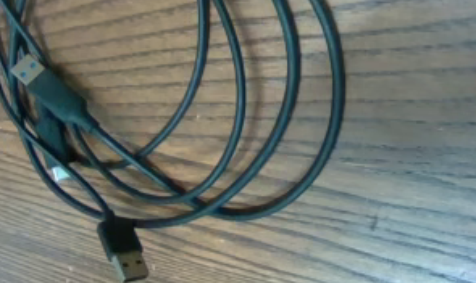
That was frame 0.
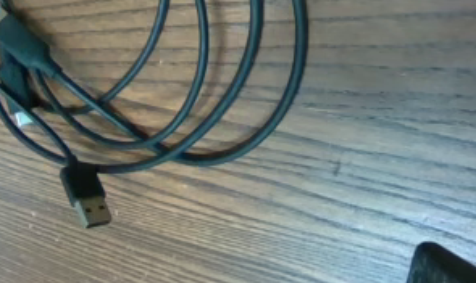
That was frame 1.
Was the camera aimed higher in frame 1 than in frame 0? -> no
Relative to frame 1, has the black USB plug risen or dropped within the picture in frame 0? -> dropped
